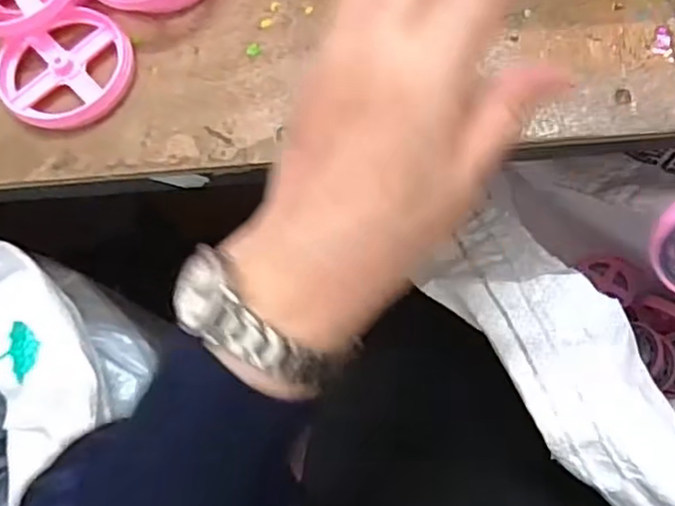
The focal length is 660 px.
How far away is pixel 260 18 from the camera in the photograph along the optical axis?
34.7cm

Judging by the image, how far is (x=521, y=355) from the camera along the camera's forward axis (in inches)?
13.83

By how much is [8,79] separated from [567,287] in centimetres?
31.4

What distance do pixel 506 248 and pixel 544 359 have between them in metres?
0.082

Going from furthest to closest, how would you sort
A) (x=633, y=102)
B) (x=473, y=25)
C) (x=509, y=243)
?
(x=509, y=243), (x=633, y=102), (x=473, y=25)

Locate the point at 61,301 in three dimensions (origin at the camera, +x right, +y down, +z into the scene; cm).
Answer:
(-14.2, 2.4, 38.7)

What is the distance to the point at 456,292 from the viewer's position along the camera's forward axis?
15.33 inches

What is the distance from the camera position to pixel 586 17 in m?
0.308

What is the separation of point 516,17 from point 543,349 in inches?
7.01

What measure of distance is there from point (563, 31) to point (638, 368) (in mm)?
176

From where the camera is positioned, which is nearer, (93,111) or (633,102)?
(633,102)

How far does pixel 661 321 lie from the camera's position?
26.75 inches

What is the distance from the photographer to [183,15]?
1.168ft

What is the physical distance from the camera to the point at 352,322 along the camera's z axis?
0.741 feet

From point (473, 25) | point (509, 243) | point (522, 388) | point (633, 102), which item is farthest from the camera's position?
point (509, 243)

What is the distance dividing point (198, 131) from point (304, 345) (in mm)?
156

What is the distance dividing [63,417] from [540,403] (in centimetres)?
23.8

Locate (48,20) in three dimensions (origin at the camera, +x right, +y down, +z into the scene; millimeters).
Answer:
(-143, -120, 357)

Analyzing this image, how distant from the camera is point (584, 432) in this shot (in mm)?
317

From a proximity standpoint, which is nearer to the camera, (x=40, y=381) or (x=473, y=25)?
(x=473, y=25)

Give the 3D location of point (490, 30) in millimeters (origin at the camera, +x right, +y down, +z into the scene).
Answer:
(51, -74, 207)

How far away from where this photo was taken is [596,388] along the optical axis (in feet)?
1.066

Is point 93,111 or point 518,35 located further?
point 93,111
